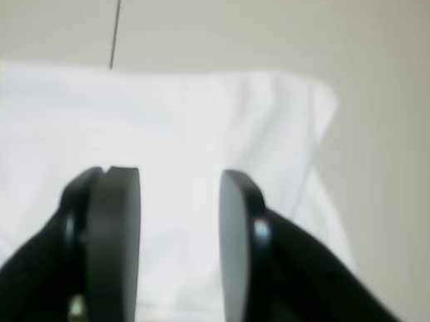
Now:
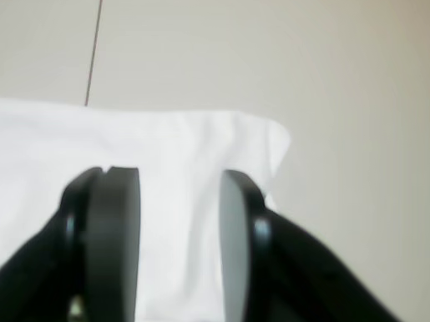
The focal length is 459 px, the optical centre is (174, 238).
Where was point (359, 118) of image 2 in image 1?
[416, 81]
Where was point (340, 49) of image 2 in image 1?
[394, 2]
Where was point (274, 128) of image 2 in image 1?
[319, 90]
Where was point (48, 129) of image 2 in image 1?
[68, 98]
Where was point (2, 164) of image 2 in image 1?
[19, 137]
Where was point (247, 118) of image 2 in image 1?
[290, 82]
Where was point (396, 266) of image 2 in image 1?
out of view
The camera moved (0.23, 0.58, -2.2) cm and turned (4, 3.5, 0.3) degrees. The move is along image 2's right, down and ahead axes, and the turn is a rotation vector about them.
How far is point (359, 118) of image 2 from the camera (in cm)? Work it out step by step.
In image 1: (416, 81)
Lens distortion: small
With the camera's turn undone = (416, 81) rotated by (-4, -3.5, -0.3) degrees = (376, 119)
Parallax in x = 376 - 359 = 17 px
Pixels from centre = 376 - 174 = 202 px
Depth = (focal length * move right - pixels from centre * move ahead) / parallax = (459 * 0.23 - 202 * (-2.2)) / 17 = (105.57 - (-444.4)) / 17 = 549.97 / 17 = 32.4 cm
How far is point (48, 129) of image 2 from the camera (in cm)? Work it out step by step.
In image 1: (68, 98)
Lens distortion: small
With the camera's turn undone = (68, 98) rotated by (-4, -3.5, -0.3) degrees = (40, 131)
Parallax in x = 40 - 48 = -8 px, too small to triangulate
Depth by eye ≈ 24.7 cm
